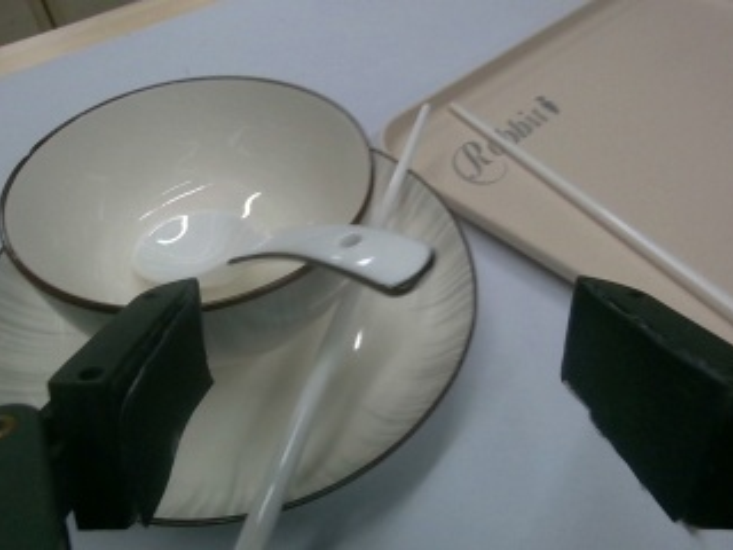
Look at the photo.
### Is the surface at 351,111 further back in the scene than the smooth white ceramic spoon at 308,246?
yes

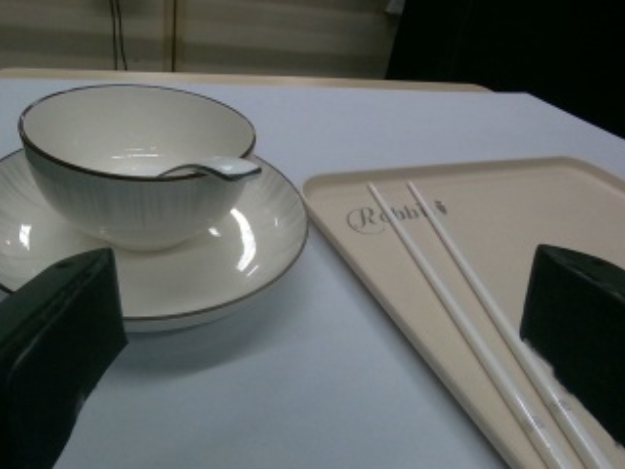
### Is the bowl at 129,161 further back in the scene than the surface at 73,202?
yes

